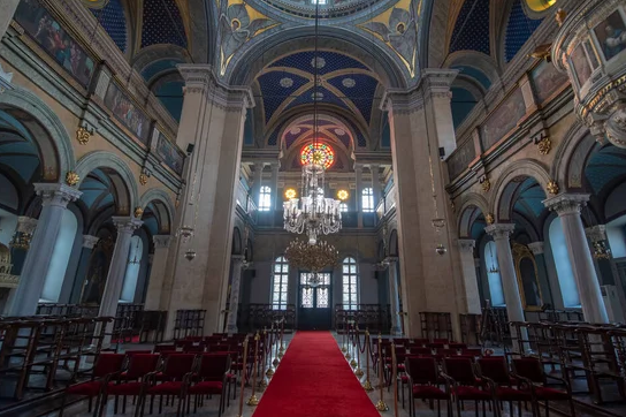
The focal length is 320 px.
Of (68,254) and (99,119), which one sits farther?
(68,254)

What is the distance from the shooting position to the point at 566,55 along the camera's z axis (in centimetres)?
420

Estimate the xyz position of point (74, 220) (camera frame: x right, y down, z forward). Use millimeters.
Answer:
(-9441, 464, 12927)

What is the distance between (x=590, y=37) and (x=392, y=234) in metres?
11.9

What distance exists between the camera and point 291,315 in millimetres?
16691

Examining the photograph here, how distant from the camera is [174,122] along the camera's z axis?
48.2 ft

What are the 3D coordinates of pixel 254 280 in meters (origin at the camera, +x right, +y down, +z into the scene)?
(-3.18, 3.96, 17.76)

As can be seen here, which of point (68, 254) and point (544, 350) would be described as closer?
point (544, 350)

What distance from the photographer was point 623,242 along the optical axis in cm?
1021

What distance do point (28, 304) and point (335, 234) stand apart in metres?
14.2

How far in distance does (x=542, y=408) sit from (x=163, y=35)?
14355 millimetres

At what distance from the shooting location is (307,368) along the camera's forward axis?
661 cm

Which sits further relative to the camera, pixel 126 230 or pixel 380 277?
pixel 380 277

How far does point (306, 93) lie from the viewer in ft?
56.3

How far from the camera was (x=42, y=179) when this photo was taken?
5.60 metres

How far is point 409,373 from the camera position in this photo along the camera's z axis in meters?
3.86

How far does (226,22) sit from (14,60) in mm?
9202

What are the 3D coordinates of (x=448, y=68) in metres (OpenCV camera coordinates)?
(4.99, -5.15, 11.41)

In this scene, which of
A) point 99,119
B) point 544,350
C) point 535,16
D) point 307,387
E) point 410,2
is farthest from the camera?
point 410,2

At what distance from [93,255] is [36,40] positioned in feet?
36.7

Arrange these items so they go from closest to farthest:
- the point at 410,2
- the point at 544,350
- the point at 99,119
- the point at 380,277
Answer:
the point at 99,119 < the point at 544,350 < the point at 410,2 < the point at 380,277

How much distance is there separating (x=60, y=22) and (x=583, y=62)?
7.98 metres

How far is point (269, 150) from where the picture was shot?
1802cm
